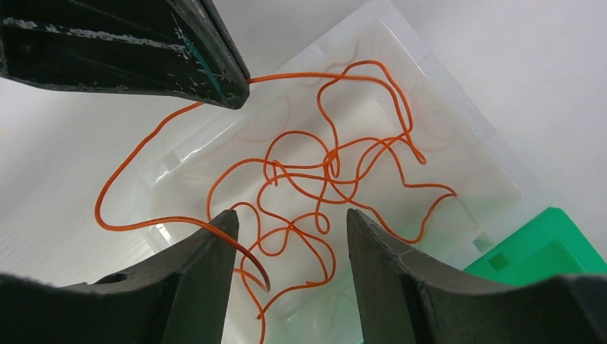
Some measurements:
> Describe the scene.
A clear, frosted plastic bin sits on a pale surface with tangled orange cord inside it, and a bright green object is at the lower right. Dark gripper fingers reach in from the bottom edge, and a black gripper-like arm at the upper left is at the cord. Part of the cord loops up out of the bin towards the camera.
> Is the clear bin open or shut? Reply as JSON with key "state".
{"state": "open"}
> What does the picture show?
Black robot grippers around a translucent plastic bin holding a tangle of orange cord, with a green object beside it.
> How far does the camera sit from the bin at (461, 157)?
22.0 cm or so.
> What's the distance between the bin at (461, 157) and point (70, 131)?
About 27.4 cm apart.
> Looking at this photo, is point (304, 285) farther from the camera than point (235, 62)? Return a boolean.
True
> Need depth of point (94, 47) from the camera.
10.3 cm, roughly.
